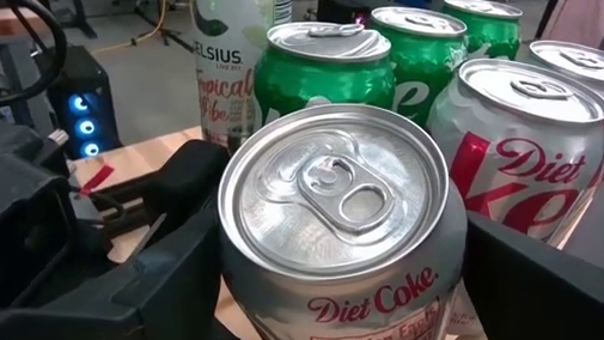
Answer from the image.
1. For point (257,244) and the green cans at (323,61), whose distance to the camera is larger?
The green cans at (323,61) is the farther one.
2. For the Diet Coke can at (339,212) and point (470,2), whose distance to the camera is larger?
Point (470,2) is the farther one.
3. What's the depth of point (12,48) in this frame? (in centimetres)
Its depth is about 120.7 centimetres.
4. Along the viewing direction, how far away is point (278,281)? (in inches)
I'd estimate 3.2 inches.
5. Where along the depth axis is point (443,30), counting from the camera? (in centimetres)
Somewhere near 20.4 centimetres.
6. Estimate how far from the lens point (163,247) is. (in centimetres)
Estimated at 8.2 centimetres.
